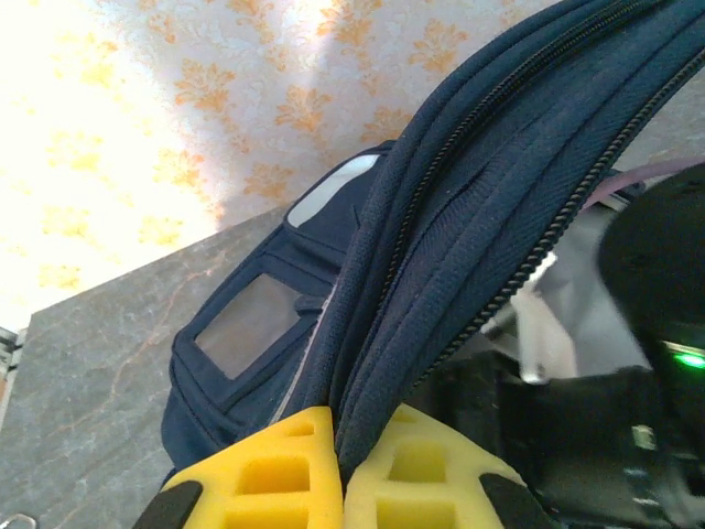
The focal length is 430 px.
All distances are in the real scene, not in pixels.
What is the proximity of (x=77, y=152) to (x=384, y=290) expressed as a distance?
441 mm

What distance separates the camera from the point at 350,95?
0.429 metres

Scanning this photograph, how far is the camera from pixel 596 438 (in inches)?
6.05

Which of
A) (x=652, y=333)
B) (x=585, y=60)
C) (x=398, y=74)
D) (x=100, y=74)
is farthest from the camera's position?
(x=398, y=74)

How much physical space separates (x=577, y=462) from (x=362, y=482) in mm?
128

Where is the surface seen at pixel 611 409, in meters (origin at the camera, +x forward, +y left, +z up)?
(0.154, -0.095, -0.052)

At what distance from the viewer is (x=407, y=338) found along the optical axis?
61 millimetres

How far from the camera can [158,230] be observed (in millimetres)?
503

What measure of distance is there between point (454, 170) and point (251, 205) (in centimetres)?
45.3

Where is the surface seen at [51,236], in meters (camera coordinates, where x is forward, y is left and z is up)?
(0.477, 0.329, 0.032)

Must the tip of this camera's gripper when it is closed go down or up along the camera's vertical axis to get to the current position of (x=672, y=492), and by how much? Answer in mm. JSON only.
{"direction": "down", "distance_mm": 39}

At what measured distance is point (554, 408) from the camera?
0.166 meters

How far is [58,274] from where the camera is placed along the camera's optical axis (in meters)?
0.521

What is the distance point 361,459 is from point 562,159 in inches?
2.10

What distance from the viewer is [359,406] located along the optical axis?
0.212 ft

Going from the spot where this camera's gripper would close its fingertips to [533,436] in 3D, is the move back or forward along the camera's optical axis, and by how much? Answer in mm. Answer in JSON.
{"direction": "forward", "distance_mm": 73}

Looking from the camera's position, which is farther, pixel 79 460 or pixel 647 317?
pixel 79 460

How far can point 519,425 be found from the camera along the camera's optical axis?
168mm

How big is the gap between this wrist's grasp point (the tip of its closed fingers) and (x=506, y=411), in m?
0.097

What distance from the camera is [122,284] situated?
0.531m

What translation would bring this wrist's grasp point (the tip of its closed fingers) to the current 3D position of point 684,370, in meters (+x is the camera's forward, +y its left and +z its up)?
(0.006, -0.077, 0.010)

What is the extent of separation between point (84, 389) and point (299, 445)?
485 mm

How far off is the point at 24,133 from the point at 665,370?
0.484 m

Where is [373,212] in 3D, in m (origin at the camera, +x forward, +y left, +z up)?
(0.076, -0.005, 0.009)

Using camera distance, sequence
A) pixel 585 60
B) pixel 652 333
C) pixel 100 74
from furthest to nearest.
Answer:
pixel 100 74 → pixel 652 333 → pixel 585 60

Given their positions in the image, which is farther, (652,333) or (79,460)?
(79,460)
